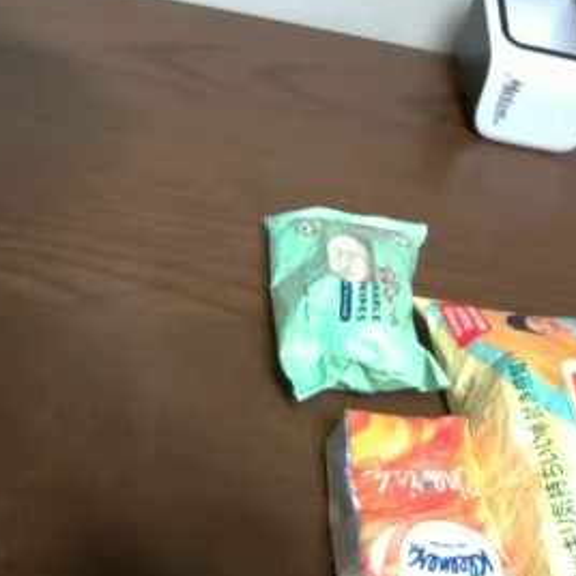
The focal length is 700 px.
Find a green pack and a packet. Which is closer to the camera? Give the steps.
Green pack: pixel (344, 256), depth ≈ 31.7 cm
Packet: pixel (559, 383), depth ≈ 26.3 cm
Depths: 26.3 < 31.7
Closer to the camera: packet
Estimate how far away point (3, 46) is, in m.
0.441
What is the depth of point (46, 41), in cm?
45.5
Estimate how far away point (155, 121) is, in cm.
42.0
